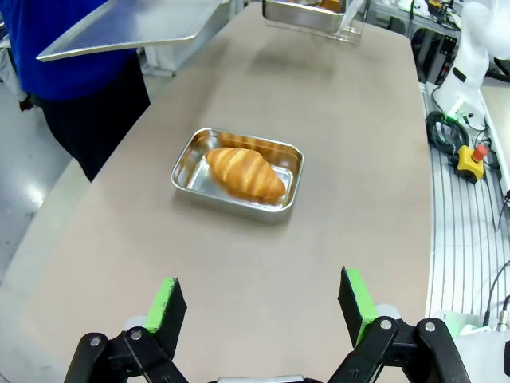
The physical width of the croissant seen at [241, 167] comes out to 68 millimetres.
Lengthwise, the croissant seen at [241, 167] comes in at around 131 millimetres.
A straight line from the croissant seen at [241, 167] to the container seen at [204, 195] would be 71 millimetres long.
